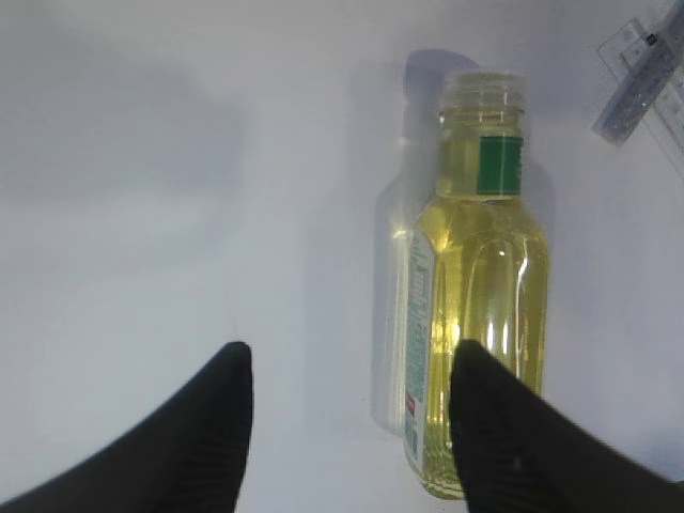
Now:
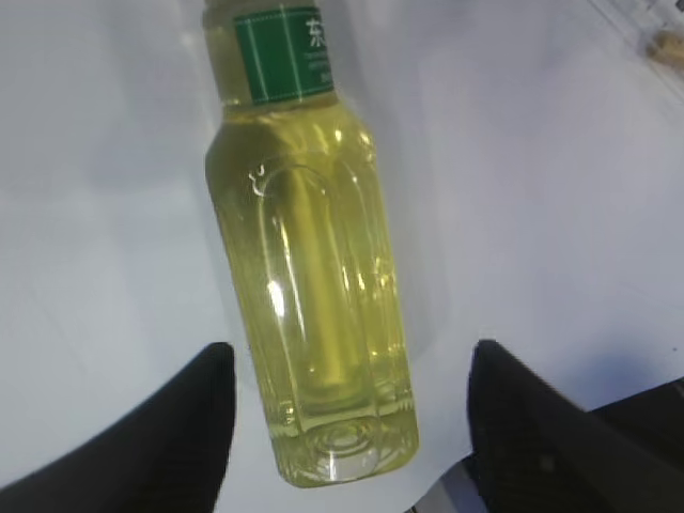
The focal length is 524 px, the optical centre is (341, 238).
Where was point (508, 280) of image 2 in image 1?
[590, 365]
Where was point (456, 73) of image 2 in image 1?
[577, 200]
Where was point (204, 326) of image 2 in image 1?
[351, 359]
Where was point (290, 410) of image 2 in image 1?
[446, 429]
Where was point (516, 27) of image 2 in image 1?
[622, 177]
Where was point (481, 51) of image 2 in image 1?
[596, 188]
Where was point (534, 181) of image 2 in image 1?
[620, 289]
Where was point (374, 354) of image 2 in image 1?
hidden
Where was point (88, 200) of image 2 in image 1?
[294, 241]
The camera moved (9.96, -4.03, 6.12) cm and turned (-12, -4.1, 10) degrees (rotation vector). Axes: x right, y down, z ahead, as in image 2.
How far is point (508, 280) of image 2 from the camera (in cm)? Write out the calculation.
Match in image 1: (590, 365)
Lens distortion: small
With the camera's turn undone = (590, 365) rotated by (12, 4.1, -10) degrees = (641, 207)
Disparity in x = 641 − 508 = 133 px
Pixels from centre = 641 − 341 = 300 px
Depth = (focal length × move right − pixels from centre × move ahead) / disparity = (524 × 9.96 − 300 × 6.12) / 133 = (5219.04 − 1836) / 133 = 3383.04 / 133 = 25.4 cm
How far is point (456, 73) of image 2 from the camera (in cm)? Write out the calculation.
Match in image 1: (577, 200)
Lens distortion: small
With the camera's turn undone = (577, 200) rotated by (12, 4.1, -10) degrees = (615, 35)
Disparity in x = 615 − 456 = 159 px
Pixels from centre = 615 − 341 = 274 px
Depth = (focal length × move right − pixels from centre × move ahead) / disparity = (524 × 9.96 − 274 × 6.12) / 159 = (5219.04 − 1676.88) / 159 = 3542.16 / 159 = 22.3 cm
